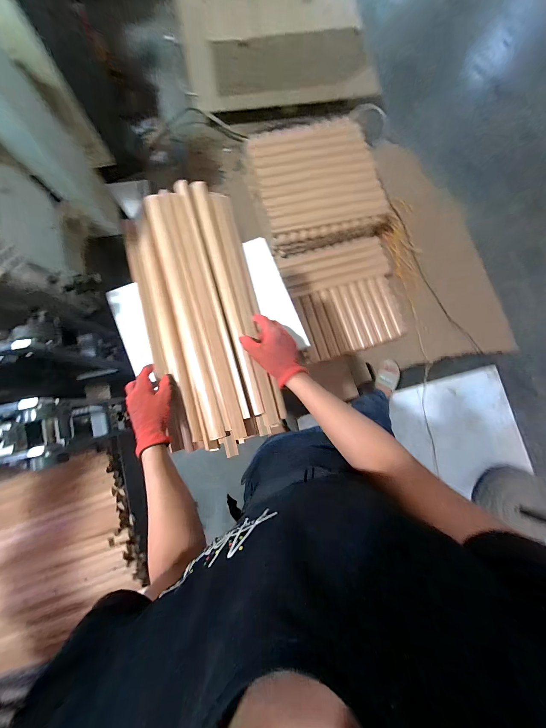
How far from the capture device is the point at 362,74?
140.9 cm

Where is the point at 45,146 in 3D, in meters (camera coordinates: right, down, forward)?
(-0.744, -0.711, 0.842)

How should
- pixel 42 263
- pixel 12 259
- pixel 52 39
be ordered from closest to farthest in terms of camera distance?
1. pixel 12 259
2. pixel 42 263
3. pixel 52 39

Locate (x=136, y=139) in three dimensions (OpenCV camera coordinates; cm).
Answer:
(-79.7, -130.5, 149.9)

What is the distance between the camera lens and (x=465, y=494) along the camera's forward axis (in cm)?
131.8

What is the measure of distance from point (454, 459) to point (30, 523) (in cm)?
185.4

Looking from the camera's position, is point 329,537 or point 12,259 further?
point 12,259

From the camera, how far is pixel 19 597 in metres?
0.84

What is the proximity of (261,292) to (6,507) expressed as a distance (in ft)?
4.32

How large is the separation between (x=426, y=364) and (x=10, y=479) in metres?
1.93

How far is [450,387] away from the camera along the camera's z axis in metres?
1.38

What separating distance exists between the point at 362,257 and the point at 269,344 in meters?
1.03

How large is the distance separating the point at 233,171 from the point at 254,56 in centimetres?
51.0

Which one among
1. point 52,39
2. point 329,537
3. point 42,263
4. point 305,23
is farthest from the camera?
point 305,23

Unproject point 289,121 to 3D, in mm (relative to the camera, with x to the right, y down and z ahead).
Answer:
(96, -1447, 1539)

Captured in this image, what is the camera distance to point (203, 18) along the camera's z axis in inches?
49.34

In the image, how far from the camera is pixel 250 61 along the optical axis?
1348 mm

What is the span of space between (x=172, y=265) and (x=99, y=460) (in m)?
0.89

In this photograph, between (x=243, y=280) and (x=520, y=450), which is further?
(x=520, y=450)

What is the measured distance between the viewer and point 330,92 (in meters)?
1.47

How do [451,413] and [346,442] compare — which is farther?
[451,413]

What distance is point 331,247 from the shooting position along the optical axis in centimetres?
130.4

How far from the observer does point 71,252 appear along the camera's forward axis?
3.820 feet
